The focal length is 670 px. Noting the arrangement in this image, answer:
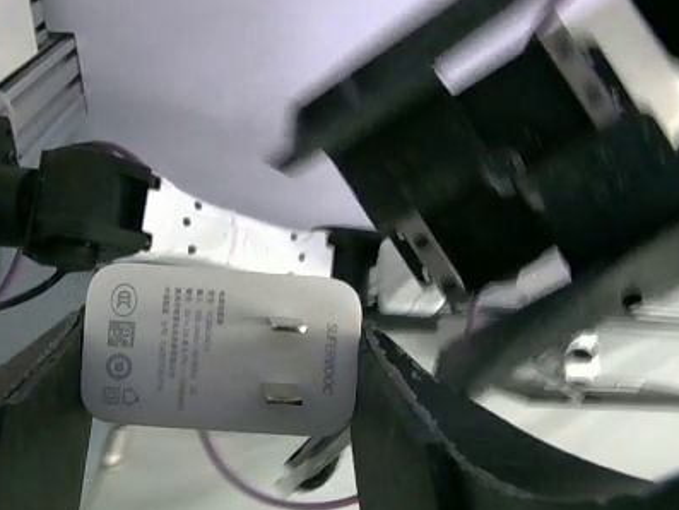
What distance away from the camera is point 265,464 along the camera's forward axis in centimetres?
111.5

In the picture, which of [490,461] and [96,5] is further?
[96,5]

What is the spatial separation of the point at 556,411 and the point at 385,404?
1.09 m

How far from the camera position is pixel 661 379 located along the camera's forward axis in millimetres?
1070

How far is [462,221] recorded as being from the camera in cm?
26.2

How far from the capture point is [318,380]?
0.13 meters

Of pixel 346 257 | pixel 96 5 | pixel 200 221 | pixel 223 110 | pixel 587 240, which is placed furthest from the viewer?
pixel 223 110

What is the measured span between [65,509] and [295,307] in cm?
5.5

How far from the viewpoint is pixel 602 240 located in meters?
0.24

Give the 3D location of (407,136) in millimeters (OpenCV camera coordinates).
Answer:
(24, -43, 247)

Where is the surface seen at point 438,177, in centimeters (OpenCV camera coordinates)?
(3.6, -2.9, 25.4)

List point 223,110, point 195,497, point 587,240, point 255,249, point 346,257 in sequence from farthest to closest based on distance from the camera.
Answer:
point 195,497
point 223,110
point 346,257
point 255,249
point 587,240

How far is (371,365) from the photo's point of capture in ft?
0.39

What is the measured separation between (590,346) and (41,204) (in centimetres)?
66.7

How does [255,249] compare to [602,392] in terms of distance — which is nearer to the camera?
[255,249]

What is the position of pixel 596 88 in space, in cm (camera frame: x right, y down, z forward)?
(8.8, -5.8, 24.3)

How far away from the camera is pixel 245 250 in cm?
53.6

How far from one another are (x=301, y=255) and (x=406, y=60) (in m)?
0.39

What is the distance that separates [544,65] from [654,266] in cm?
7.7

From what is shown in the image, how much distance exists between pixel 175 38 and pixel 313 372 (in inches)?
25.30

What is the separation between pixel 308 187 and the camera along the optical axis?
0.80 metres

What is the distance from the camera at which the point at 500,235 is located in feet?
0.86

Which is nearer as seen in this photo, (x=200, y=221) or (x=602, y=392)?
(x=200, y=221)
